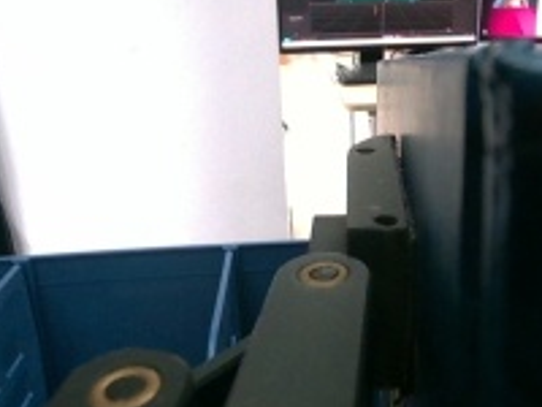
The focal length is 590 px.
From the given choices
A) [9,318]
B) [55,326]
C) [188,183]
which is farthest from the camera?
[188,183]

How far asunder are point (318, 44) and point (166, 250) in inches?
57.45

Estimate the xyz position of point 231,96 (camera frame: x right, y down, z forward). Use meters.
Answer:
(-0.094, -0.278, 1.567)

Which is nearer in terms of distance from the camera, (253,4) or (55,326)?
(55,326)

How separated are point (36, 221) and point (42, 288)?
1.39 meters

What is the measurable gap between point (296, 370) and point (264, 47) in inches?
60.78

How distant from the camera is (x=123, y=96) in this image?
1514mm

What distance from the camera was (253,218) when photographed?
1.69 metres

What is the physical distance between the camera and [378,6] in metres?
1.63

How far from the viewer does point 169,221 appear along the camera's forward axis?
1.64m

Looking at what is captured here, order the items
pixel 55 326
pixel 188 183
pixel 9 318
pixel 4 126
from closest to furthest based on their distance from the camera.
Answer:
pixel 9 318 < pixel 55 326 < pixel 4 126 < pixel 188 183

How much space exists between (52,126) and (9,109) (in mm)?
93

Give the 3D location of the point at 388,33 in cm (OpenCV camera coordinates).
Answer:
(34.1, -49.0, 166.2)

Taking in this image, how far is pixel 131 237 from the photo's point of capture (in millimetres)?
1637

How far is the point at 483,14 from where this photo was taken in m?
1.68

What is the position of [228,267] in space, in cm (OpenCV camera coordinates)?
(-1.5, 2.5, 23.9)

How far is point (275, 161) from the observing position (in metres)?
1.65

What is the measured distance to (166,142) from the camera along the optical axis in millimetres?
1573

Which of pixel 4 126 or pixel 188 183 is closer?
pixel 4 126

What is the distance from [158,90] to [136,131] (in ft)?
0.38

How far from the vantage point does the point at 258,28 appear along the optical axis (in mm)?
1527

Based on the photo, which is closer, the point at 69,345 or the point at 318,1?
the point at 69,345

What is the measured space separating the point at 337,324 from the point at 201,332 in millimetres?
205
